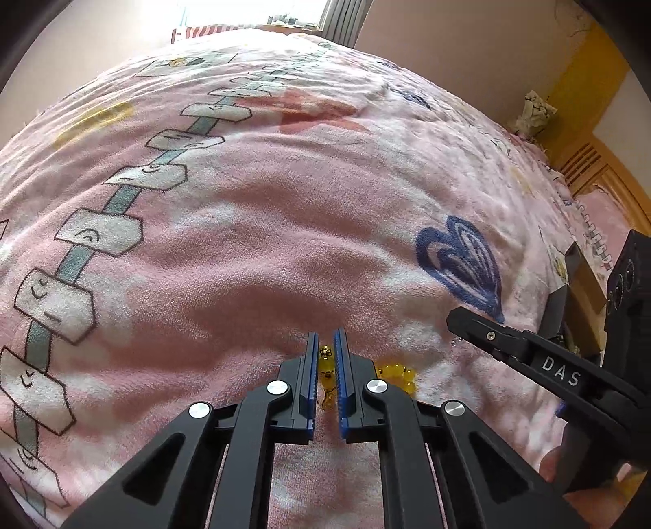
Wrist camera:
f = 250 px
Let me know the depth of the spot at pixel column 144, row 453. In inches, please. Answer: ~1.7 inches
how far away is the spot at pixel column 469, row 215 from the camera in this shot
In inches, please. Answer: ~9.8 inches
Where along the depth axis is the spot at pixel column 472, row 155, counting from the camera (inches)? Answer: ~15.3 inches
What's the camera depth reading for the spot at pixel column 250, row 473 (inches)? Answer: ~1.7 inches
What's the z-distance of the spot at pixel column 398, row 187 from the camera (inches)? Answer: ~8.9 inches
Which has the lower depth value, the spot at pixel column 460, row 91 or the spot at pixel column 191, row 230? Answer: The spot at pixel column 191, row 230
